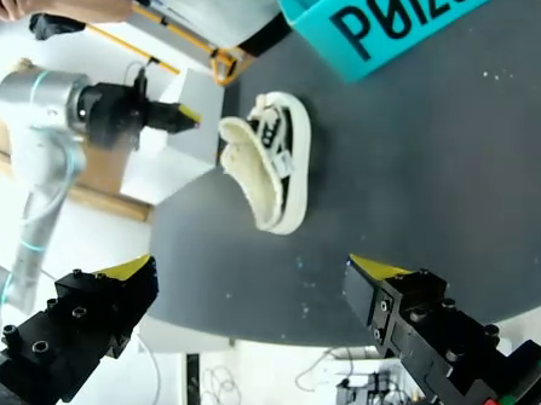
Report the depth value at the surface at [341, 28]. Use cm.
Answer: Around 28.5 centimeters.
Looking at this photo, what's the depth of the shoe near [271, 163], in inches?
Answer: Around 14.3 inches.
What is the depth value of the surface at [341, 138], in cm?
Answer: Around 37.6 centimeters.
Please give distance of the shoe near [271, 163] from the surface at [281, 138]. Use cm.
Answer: Around 5.3 centimeters.
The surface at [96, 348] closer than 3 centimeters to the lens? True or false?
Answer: False.
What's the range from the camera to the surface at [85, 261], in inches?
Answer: Around 48.5 inches.
